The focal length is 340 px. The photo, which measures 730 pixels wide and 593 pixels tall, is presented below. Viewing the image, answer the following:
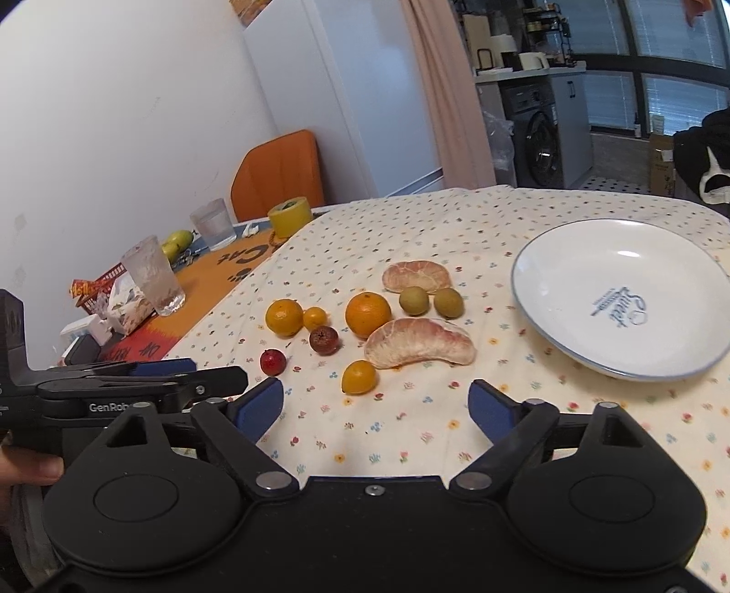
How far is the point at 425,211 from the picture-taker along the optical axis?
514 millimetres

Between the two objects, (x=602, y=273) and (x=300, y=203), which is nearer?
(x=602, y=273)

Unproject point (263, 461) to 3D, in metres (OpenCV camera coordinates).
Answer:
(-0.023, 0.033, 0.062)

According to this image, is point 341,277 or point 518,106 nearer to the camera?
point 341,277

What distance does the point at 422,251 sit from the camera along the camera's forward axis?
408mm

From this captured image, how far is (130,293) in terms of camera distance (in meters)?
0.507

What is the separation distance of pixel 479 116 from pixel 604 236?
1.100m

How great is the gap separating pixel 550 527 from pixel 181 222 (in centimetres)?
143.5

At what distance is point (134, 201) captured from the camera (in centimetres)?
101.7

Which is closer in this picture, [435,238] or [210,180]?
[435,238]

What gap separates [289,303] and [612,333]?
0.300 meters

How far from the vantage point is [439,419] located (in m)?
0.213

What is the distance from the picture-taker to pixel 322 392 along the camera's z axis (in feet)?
0.889

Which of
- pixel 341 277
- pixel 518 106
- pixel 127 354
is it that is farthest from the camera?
pixel 518 106

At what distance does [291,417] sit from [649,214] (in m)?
0.485

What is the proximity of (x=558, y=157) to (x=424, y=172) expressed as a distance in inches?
45.69

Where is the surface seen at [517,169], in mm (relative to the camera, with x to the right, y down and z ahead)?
(702, -657, 1496)

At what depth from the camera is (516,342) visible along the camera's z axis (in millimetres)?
250

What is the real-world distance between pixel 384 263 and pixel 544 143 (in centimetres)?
173.6

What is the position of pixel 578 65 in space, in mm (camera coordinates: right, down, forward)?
(1515, -1757, 1737)

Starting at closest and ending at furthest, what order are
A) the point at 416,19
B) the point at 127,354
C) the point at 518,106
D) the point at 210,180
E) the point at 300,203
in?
the point at 127,354, the point at 300,203, the point at 416,19, the point at 210,180, the point at 518,106

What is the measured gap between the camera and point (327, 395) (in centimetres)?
26.6

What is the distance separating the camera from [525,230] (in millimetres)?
379
